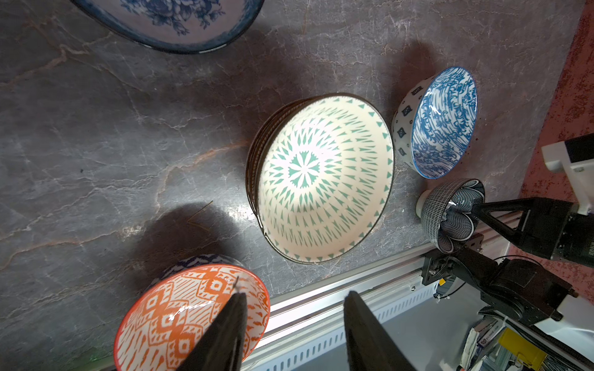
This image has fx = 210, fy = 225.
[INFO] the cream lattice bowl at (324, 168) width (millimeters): 112
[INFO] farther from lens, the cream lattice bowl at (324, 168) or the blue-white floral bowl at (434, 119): blue-white floral bowl
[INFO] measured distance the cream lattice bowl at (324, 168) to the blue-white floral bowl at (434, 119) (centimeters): 20
